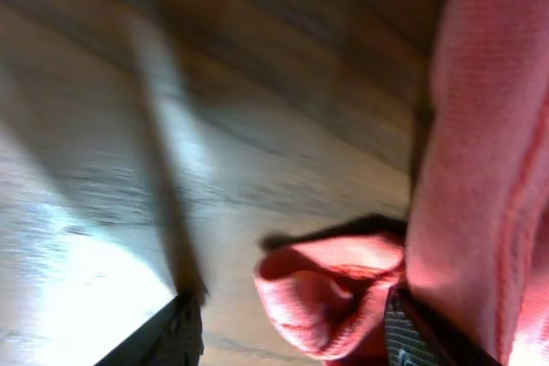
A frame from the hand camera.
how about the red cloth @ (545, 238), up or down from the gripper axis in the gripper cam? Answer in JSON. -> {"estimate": "up"}
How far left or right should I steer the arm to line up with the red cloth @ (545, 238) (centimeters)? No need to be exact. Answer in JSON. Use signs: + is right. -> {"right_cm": 6}
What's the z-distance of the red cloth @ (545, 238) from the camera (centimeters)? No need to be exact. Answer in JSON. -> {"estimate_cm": 9}
